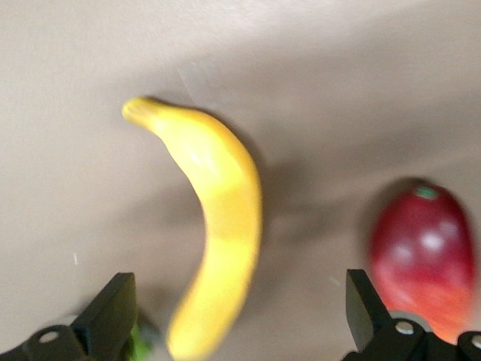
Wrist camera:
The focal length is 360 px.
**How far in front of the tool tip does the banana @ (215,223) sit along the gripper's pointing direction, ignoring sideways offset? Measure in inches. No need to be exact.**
Approximately 2in.

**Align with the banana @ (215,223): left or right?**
I'd say left.

